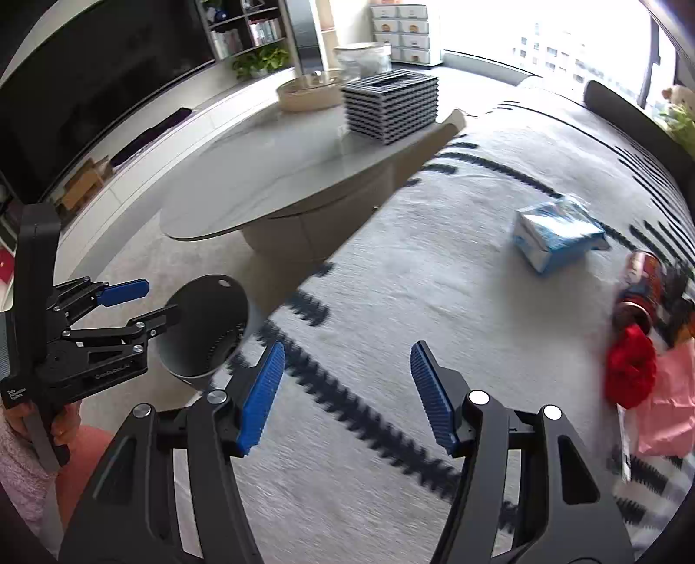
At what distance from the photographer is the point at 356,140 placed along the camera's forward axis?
474mm

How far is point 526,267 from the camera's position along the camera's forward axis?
24.6 centimetres

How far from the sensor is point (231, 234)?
3.167ft

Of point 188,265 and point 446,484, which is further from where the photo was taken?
point 188,265

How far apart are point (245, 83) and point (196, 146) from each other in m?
0.71

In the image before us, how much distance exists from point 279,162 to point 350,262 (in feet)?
1.00

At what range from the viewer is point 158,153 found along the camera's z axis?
1364 mm

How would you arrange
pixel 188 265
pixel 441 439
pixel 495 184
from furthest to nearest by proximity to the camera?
1. pixel 188 265
2. pixel 495 184
3. pixel 441 439

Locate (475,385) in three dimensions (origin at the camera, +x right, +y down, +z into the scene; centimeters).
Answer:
(10.8, 8.9, 19.2)

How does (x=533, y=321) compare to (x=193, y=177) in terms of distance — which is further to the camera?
(x=193, y=177)

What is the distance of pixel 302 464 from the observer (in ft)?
0.58

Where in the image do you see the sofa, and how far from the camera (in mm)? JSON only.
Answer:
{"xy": [435, 269], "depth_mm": 265}

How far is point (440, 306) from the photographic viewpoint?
23.9 cm

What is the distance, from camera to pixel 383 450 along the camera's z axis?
6.92 inches

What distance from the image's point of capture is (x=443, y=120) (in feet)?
1.63

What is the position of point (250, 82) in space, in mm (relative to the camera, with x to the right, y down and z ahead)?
(-792, -1615, 1647)

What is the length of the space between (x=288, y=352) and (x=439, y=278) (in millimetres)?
164

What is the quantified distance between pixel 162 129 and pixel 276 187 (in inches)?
71.35
